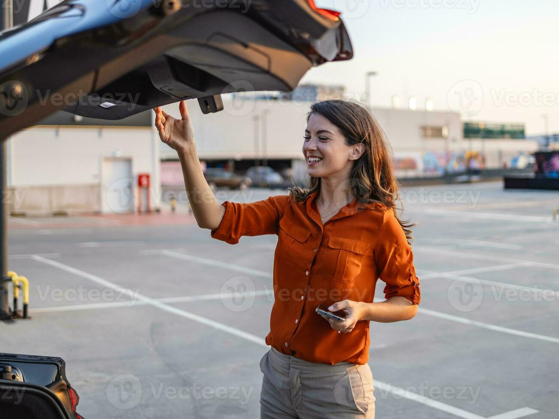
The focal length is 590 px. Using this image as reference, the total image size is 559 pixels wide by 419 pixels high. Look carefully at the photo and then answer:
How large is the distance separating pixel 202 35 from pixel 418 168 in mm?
73385

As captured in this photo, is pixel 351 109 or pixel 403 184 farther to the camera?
pixel 403 184

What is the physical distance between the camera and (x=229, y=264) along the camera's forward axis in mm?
12785

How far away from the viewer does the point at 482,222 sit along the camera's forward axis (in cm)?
2266

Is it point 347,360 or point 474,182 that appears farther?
point 474,182

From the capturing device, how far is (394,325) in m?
7.96

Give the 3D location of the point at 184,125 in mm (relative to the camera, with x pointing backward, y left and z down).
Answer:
(-2488, 398, -356)

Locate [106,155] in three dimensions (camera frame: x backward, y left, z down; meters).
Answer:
(-26.14, 7.67, -2.38)

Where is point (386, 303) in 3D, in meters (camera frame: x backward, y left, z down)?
(-2.53, -0.46, 0.40)

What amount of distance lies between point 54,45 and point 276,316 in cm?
158

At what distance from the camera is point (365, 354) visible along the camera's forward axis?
2.58 m

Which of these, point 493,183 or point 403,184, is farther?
point 493,183

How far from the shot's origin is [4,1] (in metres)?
7.66

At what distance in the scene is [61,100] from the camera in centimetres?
153

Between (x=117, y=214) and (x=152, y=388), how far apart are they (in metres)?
21.6

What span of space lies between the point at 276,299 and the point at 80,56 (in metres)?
1.50

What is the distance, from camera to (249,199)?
34.5 m

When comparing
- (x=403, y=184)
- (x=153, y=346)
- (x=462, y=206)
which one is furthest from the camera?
(x=462, y=206)

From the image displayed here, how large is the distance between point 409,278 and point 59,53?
173cm

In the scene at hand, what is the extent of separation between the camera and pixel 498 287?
35.4 ft

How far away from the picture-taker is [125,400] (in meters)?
5.31

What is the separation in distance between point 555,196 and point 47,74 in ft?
137

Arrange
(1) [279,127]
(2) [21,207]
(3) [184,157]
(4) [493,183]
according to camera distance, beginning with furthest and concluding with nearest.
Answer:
(1) [279,127] > (4) [493,183] > (2) [21,207] > (3) [184,157]
